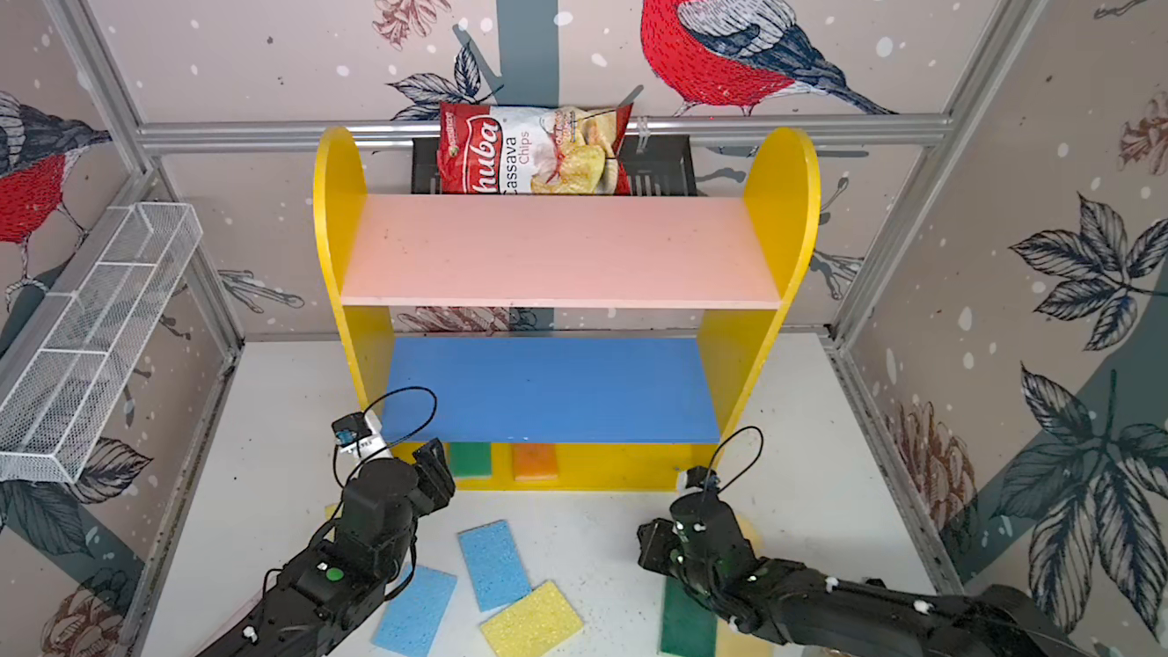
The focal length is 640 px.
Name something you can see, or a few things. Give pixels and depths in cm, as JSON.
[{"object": "red cassava chips bag", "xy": [485, 149], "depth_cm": 88.3}, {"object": "yellow cellulose sponge", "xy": [533, 624], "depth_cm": 87.0}, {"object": "white wire mesh basket", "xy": [54, 416], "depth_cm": 72.1}]
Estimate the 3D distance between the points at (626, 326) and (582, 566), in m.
0.522
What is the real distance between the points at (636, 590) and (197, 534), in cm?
66.8
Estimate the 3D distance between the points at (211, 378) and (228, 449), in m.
0.211
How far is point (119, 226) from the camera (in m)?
0.876
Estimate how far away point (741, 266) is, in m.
0.750
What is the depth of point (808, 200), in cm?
64.2
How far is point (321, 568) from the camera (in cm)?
59.5
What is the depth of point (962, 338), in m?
0.942
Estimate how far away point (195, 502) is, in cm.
101.9
